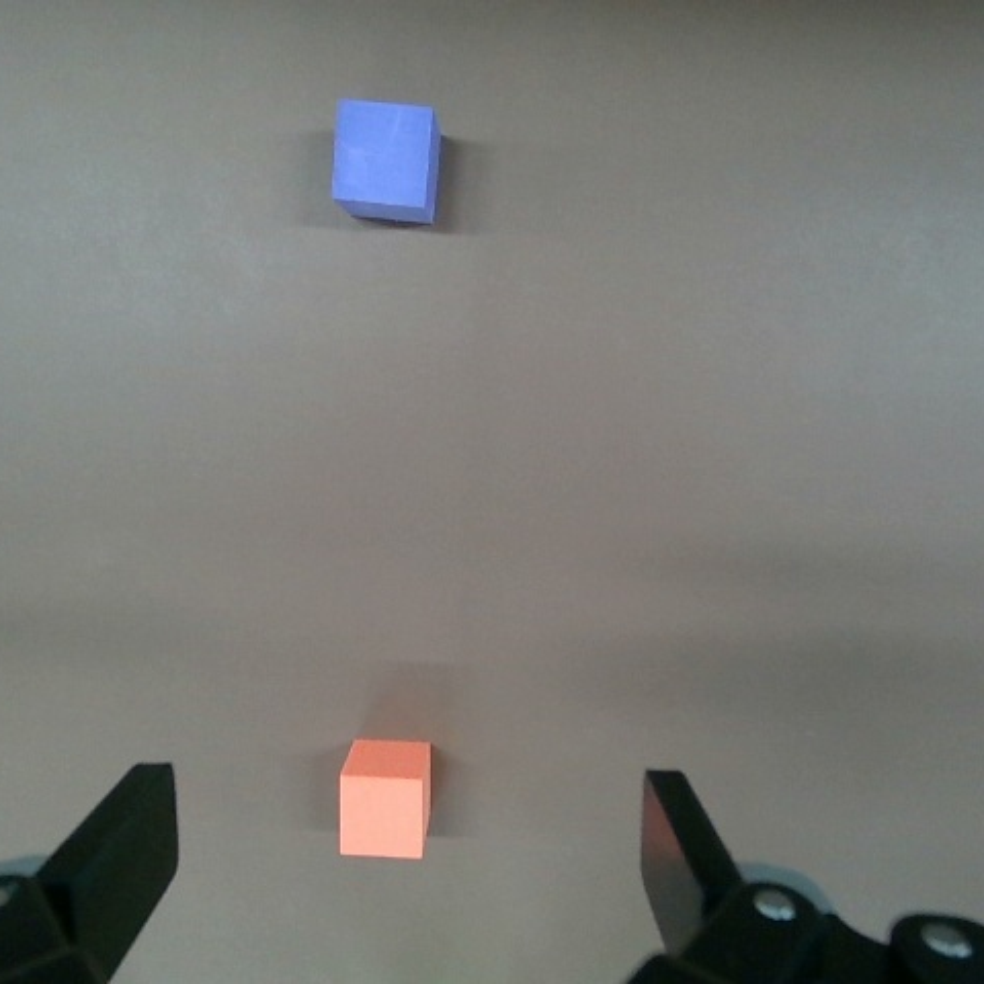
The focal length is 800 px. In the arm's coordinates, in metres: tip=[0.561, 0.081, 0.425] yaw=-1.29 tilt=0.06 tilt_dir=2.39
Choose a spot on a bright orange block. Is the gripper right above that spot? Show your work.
Bright orange block: pixel (388, 773)
Where the gripper would land: (476, 492)
Gap right in the image ≈ -0.064 m
Gap up in the image ≈ -0.200 m
Image right, in the arm's axes = (cos(yaw), sin(yaw)) = (cos(-1.29), sin(-1.29)) = (0.277, -0.961)
Image up, in the arm's axes = (-sin(yaw), cos(yaw)) = (0.961, 0.277)
Move = gap right × image right + gap up × image up = -0.064 × (0.277, -0.961) + (-0.200) × (0.961, 0.277) = (-0.210, 0.006) m
Goal = tip + move = (0.561, 0.081) + (-0.210, 0.006) = (0.351, 0.087) m
Distance to move = √((-0.210)² + 0.006²) = 0.210 m
Lined up (within 0.02 m)? 0.210 ≥ 0.02, so no
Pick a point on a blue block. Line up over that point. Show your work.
Blue block: pixel (388, 142)
Where the gripper would land: (476, 492)
Gap right in the image ≈ -0.051 m
Gap up in the image ≈ 0.229 m
Image right, in the arm's axes = (cos(yaw), sin(yaw)) = (cos(-1.29), sin(-1.29)) = (0.277, -0.961)
Image up, in the arm's axes = (-sin(yaw), cos(yaw)) = (0.961, 0.277)
Move = gap right × image right + gap up × image up = -0.051 × (0.277, -0.961) + 0.229 × (0.961, 0.277) = (0.206, 0.112) m
Goal = tip + move = (0.561, 0.081) + (0.206, 0.112) = (0.767, 0.193) m
Distance to move = √(0.206² + 0.112²) = 0.234 m
Lined up before moving (within 0.02 m)? 0.234 ≥ 0.02, so no
